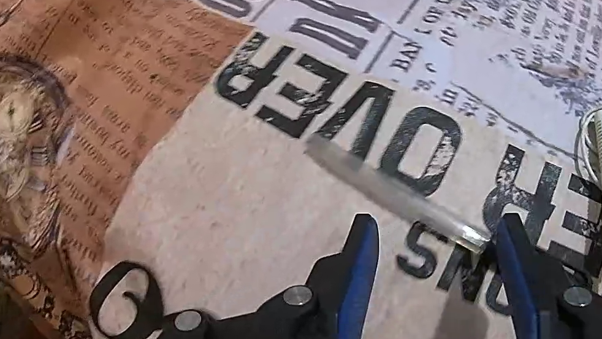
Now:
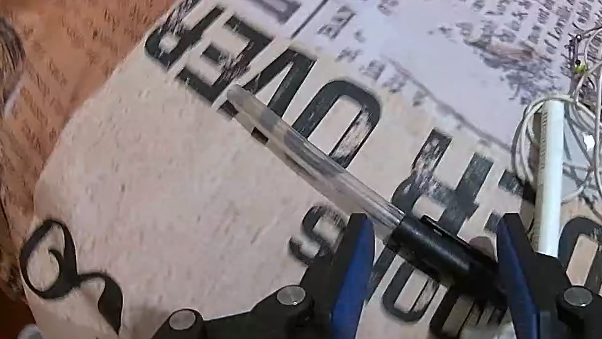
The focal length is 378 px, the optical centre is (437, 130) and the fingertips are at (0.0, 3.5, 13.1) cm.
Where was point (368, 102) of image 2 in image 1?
[449, 126]
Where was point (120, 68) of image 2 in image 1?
[190, 110]
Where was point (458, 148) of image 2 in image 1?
[531, 159]
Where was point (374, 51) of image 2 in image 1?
[445, 80]
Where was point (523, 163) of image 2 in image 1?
[586, 166]
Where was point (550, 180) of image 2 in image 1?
out of view
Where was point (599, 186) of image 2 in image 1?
out of view
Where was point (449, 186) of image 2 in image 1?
[529, 192]
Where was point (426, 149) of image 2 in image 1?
[506, 163]
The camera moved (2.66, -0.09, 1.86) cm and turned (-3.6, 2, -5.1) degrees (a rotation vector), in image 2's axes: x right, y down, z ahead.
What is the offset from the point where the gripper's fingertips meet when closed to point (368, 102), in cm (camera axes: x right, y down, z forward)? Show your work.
In image 1: (449, 126)
Lens distortion: small
With the camera's turn undone = (449, 126) rotated by (3.6, -2, 5.1) degrees = (437, 103)
Parallax in x = 437 − 368 = 69 px
Pixels from centre = 437 − 437 = 0 px
Depth = (focal length × move right − pixels from centre × move ahead) ÷ parallax = (378 × 2.66 − 0 × 1.86) ÷ 69 = (1005.48 − 0) ÷ 69 = 1005.48 ÷ 69 = 14.6 cm
Right of the camera = (x − centre x) × depth ÷ focal length = (368 − 437) × 14.6 ÷ 378 = -2.7 cm
Down from the camera = (y − centre y) × depth ÷ focal length = (102 − 130) × 14.6 ÷ 378 = -1.1 cm
Offset = (right, down, depth) − fingertips = (-2.7, -1.1, 14.6) − (0.0, 3.5, 13.1) = (-2.7, -4.6, 1.5) cm
Would the fingertips close on that exact spot? no
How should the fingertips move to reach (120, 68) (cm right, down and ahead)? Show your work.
In image 1: (190, 110)
Lens distortion: too large to triangulate
Estimated depth ≈ 12.7 cm
Right of the camera ≈ -14.8 cm
Down from the camera ≈ -2.9 cm
Offset = (right, down, depth) − fingertips = (-14.8, -2.9, 12.7) − (0.0, 3.5, 13.1) = (-14.8, -6.4, -0.4) cm
Would the fingertips close on that exact spot? no
